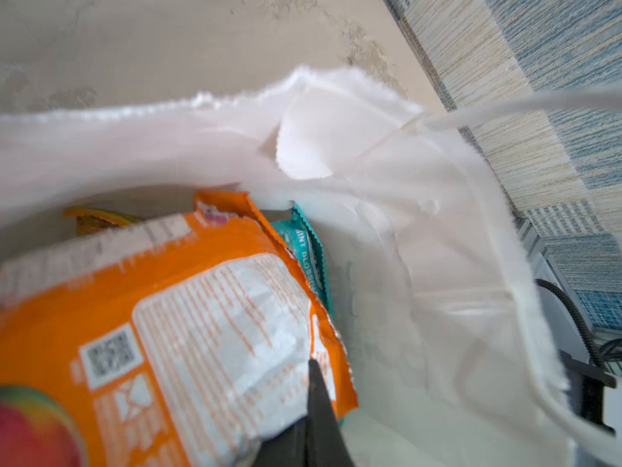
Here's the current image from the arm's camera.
Which is nearer in depth, point (239,41) or point (276,424)? Answer: Point (276,424).
Let me know the depth of point (233,366). Give it in mm. A rough figure will do. Answer: 71 millimeters.
depth from camera for point (187,274)
Give it in mm. A rough figure will do. Answer: 82 millimeters.
Estimate the distance from the camera to point (397,102). Give it in mm. A rough figure will do. Answer: 79 millimeters.
